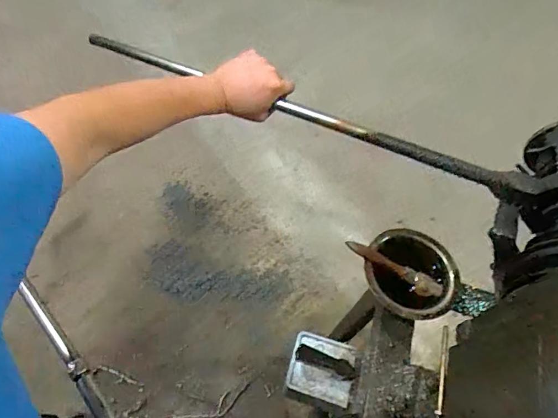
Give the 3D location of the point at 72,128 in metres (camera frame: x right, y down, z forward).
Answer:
(-0.182, -0.071, 0.354)

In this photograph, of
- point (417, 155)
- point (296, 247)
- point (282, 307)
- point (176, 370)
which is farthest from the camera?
point (296, 247)

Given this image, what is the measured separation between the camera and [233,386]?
1.223m

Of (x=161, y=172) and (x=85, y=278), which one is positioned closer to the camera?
(x=85, y=278)

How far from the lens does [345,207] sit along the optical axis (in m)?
1.615

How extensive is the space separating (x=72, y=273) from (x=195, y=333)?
0.461 metres

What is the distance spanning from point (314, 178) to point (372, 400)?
1.164m

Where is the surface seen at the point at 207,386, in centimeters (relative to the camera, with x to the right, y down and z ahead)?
(-21.0, 52.5, 121.6)

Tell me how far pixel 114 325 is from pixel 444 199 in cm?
122.0

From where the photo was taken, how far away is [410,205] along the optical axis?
159.3cm

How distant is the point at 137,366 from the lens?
1.215m

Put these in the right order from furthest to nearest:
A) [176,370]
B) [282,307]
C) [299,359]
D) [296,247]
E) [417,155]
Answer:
[296,247] → [282,307] → [176,370] → [299,359] → [417,155]

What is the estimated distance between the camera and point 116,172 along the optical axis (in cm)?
152.4

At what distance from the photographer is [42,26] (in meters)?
0.734

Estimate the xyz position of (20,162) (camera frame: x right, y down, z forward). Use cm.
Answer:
(-18.4, -3.3, 28.3)

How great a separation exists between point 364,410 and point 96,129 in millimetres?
484

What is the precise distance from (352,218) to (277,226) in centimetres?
28.7

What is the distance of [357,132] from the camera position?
21.31 inches

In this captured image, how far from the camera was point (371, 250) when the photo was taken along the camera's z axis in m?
0.622

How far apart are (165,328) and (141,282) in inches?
7.02

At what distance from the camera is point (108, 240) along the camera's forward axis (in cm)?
143.1

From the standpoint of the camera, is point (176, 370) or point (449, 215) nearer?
point (176, 370)
